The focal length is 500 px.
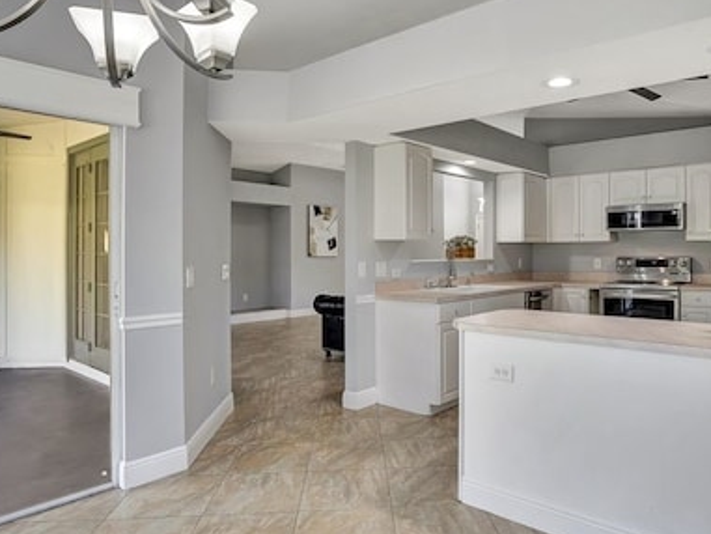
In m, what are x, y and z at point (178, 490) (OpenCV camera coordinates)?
(-0.94, 1.21, 2.89)

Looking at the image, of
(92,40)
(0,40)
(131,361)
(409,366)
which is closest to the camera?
(92,40)

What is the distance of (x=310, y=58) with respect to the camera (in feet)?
11.0

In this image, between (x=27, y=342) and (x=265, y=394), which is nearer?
(x=27, y=342)

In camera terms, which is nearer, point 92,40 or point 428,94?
point 92,40

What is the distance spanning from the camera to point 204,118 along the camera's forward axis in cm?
347

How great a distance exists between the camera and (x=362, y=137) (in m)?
3.98

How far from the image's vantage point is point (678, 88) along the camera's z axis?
12.7ft

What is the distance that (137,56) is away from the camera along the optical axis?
1.90 metres

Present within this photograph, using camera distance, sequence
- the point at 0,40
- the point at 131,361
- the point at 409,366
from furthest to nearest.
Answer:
the point at 409,366 → the point at 131,361 → the point at 0,40

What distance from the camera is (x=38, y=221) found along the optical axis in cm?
310

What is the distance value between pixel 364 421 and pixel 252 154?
15.2ft

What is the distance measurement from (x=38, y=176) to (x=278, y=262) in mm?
6701

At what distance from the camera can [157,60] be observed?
2.97 metres

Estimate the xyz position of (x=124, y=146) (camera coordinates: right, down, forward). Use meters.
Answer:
(-1.24, -0.66, 2.89)

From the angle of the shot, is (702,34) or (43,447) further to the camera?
(43,447)

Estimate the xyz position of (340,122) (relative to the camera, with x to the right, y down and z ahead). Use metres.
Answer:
(-0.09, -1.01, 3.51)

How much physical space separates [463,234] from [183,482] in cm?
358

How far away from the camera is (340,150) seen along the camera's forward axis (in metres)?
6.92

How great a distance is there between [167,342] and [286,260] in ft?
21.2

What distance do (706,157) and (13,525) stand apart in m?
6.08

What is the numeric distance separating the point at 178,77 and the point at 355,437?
2.57 m

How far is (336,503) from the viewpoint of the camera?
266cm
